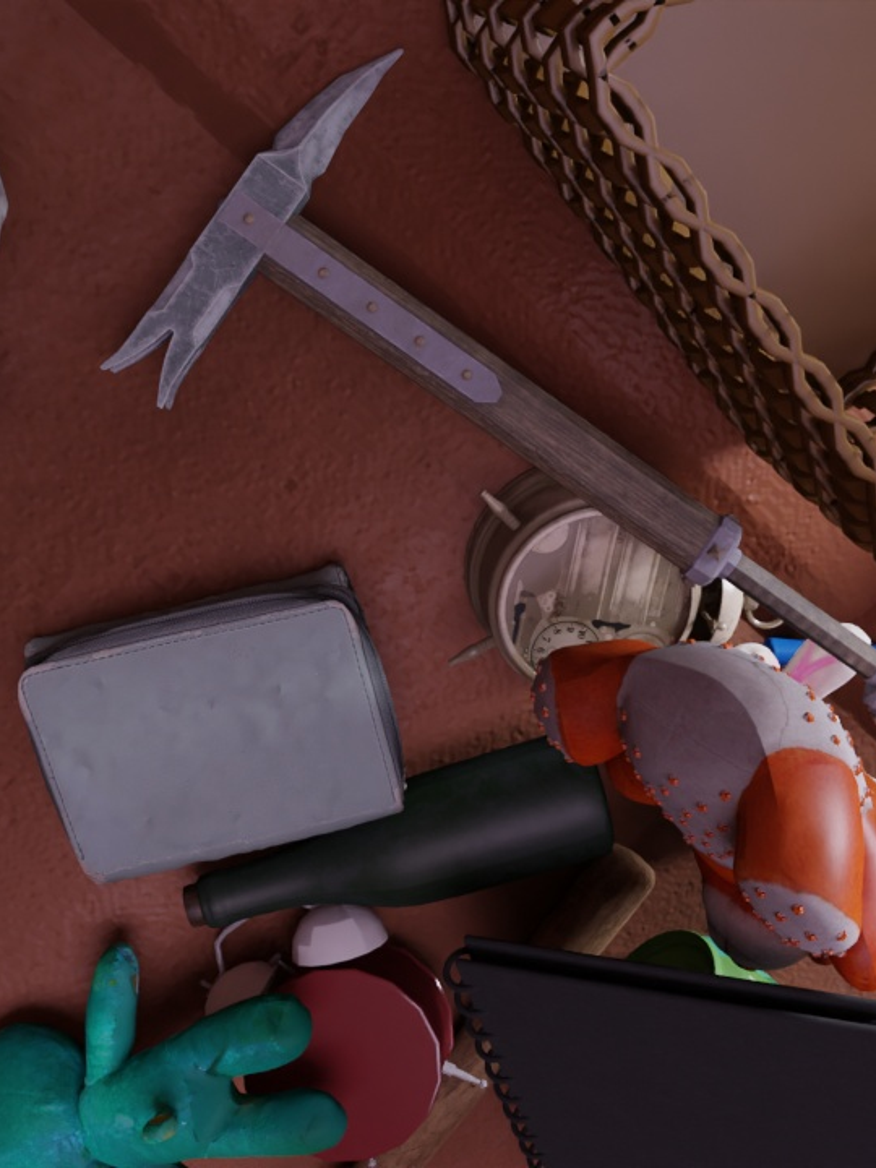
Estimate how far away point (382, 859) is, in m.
0.587
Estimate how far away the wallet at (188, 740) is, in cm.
57.3
